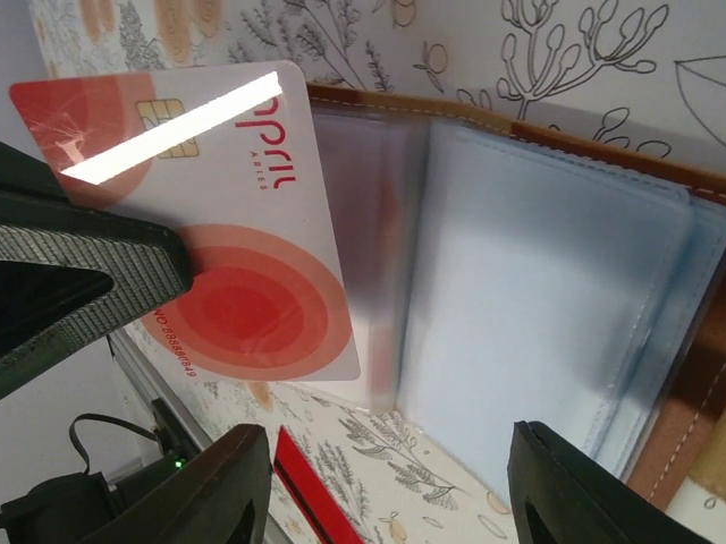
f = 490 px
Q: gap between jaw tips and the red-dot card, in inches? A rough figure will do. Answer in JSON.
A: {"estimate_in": 3}
